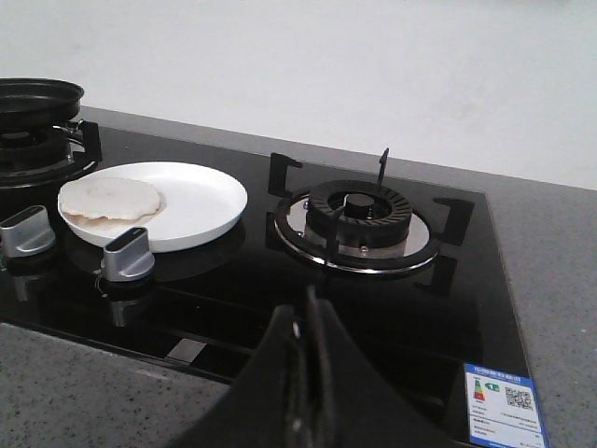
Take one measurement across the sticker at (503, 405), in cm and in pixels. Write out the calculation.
Physical size: about 4.7 cm
Endpoints: (468, 408), (536, 403)
Size in the image = sqrt((536 - 468)^2 + (408 - 403)^2) = 68 px
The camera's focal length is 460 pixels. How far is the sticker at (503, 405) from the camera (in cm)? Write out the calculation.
Depth = focal length * physical size / size in the image = 460 * 4.7 / 68 = 31.8 cm
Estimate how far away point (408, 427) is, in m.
0.06
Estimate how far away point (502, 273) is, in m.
0.45
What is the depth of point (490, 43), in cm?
63.4
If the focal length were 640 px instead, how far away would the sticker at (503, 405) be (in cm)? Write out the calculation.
Depth = focal length * physical size / size in the image = 640 * 4.7 / 68 = 44.2 cm
